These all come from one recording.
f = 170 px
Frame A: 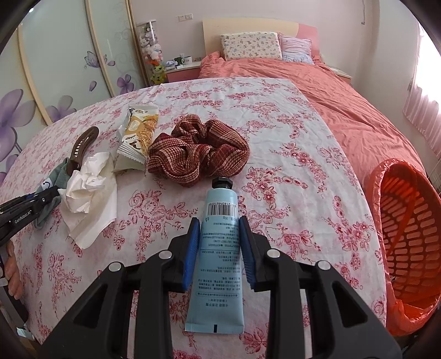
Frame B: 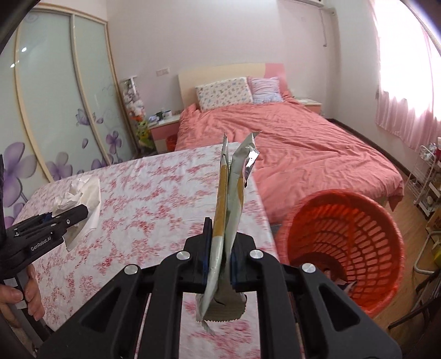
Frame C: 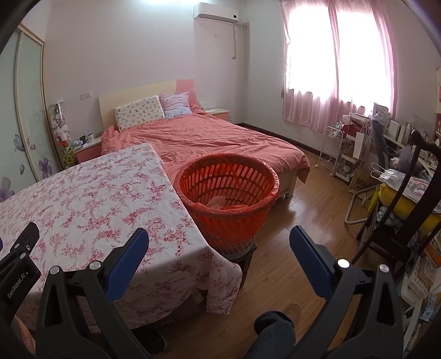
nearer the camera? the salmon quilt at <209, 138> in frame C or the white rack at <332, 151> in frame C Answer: Going with the salmon quilt.
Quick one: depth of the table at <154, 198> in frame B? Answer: It's 36.3 centimetres away.
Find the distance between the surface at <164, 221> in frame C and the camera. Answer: That's 30.0 centimetres.
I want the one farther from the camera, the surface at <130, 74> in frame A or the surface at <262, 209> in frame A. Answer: The surface at <130, 74> in frame A is the farther one.
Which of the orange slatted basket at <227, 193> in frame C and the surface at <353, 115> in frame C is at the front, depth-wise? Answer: The orange slatted basket at <227, 193> in frame C is in front.
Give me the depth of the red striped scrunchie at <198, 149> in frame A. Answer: The red striped scrunchie at <198, 149> in frame A sits about 14.7 centimetres away.
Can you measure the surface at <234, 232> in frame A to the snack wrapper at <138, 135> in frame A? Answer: Looks like 16.8 centimetres.
